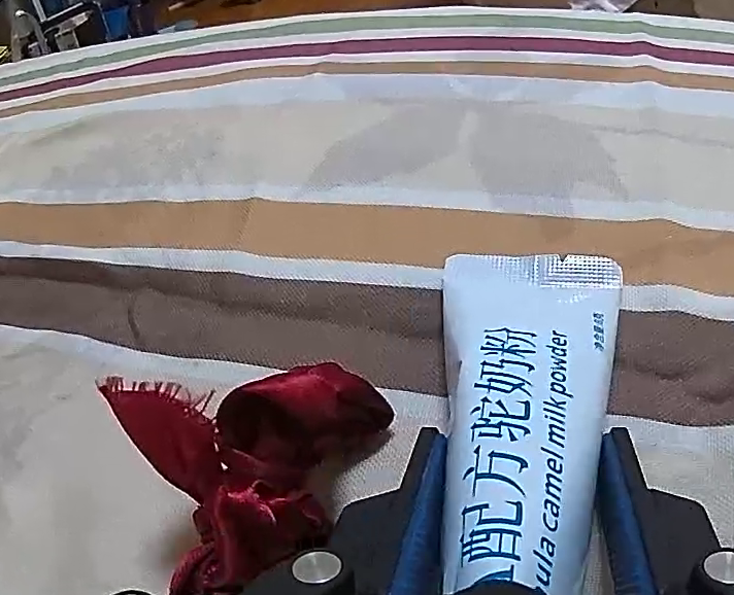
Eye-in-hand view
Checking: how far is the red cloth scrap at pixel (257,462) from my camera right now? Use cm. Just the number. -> 11.5
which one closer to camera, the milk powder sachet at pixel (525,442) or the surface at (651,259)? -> milk powder sachet at pixel (525,442)
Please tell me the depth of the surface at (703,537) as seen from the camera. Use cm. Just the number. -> 7.7
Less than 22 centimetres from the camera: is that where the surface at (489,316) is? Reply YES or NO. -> YES
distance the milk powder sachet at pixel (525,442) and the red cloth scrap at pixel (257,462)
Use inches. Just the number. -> 1.9
